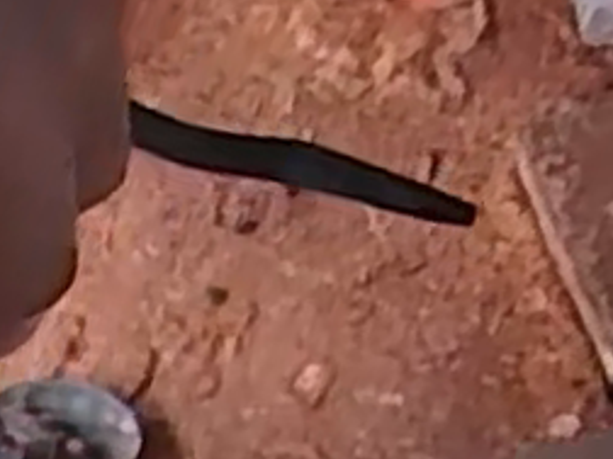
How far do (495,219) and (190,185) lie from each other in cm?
25.7

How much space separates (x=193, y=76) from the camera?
4.568ft

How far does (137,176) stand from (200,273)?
0.10 m

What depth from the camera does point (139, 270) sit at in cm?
132.9

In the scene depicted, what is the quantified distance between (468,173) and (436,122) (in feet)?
0.17

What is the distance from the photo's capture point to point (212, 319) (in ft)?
4.37

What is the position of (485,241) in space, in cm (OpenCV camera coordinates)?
(14.9, 1.0, 135.6)

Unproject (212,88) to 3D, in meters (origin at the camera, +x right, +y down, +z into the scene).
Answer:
(-0.080, -0.120, 1.391)

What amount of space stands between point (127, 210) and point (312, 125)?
18.9 cm

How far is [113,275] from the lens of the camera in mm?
1331

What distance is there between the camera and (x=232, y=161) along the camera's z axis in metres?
0.36

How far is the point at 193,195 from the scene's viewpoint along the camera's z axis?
1.31 m

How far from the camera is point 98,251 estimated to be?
1.33 metres

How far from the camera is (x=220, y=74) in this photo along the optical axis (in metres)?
1.39

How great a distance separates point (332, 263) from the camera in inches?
52.75

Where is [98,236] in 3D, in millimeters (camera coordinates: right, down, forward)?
(-171, 6, 1331)
